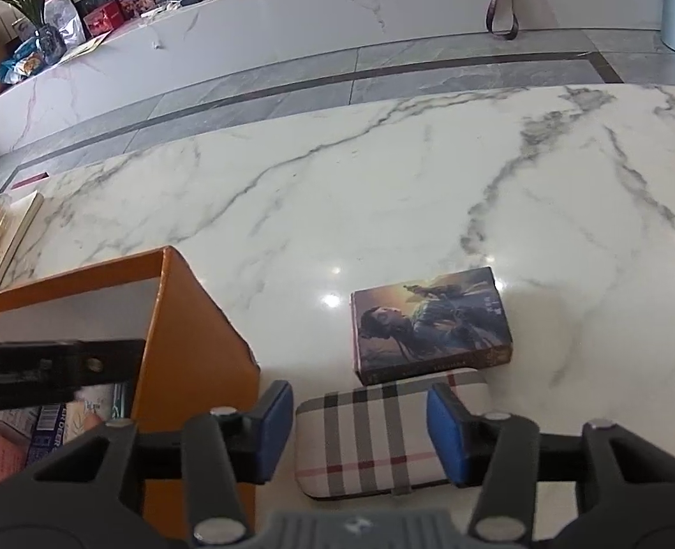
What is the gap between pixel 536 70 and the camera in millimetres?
1212

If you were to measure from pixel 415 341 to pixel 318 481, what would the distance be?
3.61 inches

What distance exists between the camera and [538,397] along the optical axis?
242mm

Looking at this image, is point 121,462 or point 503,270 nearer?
point 121,462

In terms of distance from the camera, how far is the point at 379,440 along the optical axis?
0.229m

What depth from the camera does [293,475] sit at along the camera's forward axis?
0.818 ft

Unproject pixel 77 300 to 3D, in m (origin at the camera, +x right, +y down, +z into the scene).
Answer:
(-0.145, 0.014, 0.239)

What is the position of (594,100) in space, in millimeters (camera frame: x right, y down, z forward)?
(252, -174, 403)

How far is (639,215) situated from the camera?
0.301 meters

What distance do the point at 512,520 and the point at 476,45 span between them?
62.41 inches

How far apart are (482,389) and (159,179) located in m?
0.405

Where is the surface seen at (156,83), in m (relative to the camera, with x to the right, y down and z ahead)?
(-0.722, -0.753, 1.692)

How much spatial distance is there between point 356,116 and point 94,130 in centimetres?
167.2

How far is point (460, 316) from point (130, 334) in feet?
0.621

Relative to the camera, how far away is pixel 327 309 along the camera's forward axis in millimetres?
319

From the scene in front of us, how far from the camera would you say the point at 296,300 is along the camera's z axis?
0.330 metres

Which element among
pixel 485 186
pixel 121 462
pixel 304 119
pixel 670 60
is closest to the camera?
pixel 121 462

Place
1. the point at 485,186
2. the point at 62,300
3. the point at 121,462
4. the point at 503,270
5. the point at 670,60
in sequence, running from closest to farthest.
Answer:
1. the point at 121,462
2. the point at 62,300
3. the point at 503,270
4. the point at 485,186
5. the point at 670,60

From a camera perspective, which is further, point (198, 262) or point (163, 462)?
point (198, 262)

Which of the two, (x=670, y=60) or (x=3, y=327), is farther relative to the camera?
(x=670, y=60)

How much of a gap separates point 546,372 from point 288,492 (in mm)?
160

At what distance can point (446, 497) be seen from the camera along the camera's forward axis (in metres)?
0.220

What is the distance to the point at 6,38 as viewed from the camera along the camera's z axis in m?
1.699
